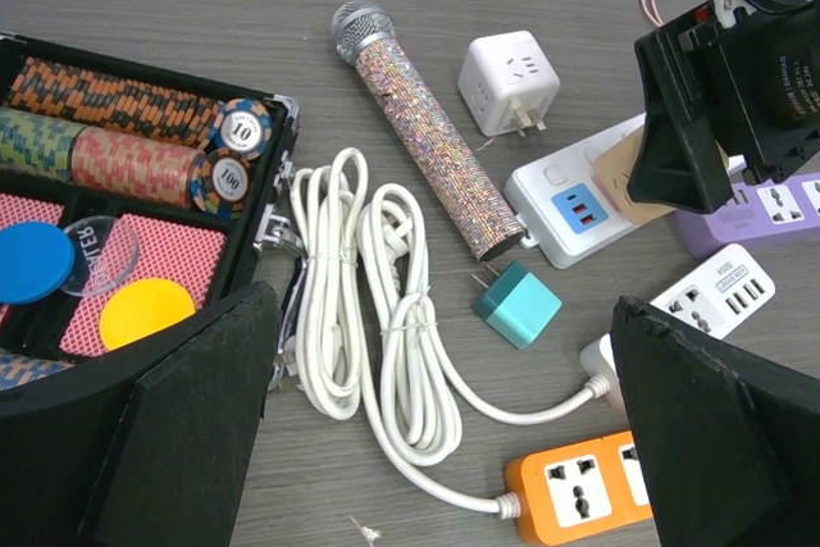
- For a person standing opposite the camera and facing it, which side of the teal adapter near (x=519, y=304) is the glitter microphone on from their point of view, right or left?
= right
- If I'm facing the camera, should I look to my left or right of the teal adapter to find the glitter microphone?
= right
